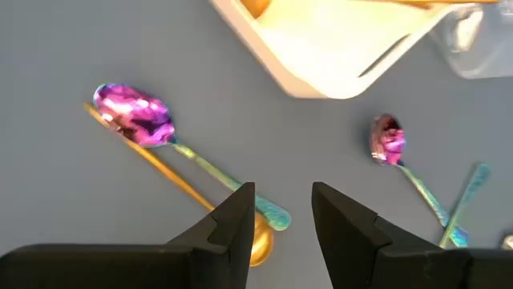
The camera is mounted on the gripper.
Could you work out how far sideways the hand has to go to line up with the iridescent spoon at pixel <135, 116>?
With respect to the gripper tips, the lateral displacement of the iridescent spoon at pixel <135, 116> is 10.5 centimetres to the left.

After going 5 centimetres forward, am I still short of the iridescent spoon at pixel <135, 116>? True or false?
true

